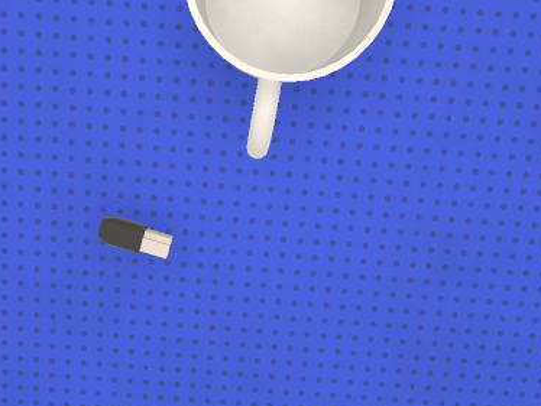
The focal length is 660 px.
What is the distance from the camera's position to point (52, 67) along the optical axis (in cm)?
34.7

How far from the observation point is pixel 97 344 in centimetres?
37.5

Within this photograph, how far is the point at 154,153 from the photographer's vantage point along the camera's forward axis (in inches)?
14.02

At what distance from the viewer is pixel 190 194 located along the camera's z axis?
36.1 cm

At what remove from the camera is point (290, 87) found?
352mm

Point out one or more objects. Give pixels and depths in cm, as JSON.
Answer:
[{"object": "plug", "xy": [133, 237], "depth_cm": 34.9}]

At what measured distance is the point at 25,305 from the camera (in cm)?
37.0

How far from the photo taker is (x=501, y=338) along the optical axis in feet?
1.25

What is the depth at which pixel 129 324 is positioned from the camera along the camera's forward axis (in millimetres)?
373
